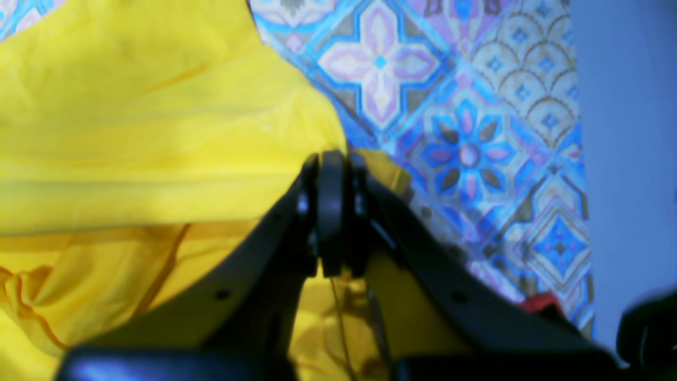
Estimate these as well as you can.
Q: From where this photo was taken, how far away is the cloth at x=282, y=127 in cm?
A: 16.9 cm
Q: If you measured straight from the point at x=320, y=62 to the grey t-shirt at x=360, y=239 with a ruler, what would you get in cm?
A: not visible
Q: At which pixel can you see the T-shirt, and how far away, in cm?
A: x=133, y=116, 17.4 cm
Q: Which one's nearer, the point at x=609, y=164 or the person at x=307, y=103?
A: not in this picture
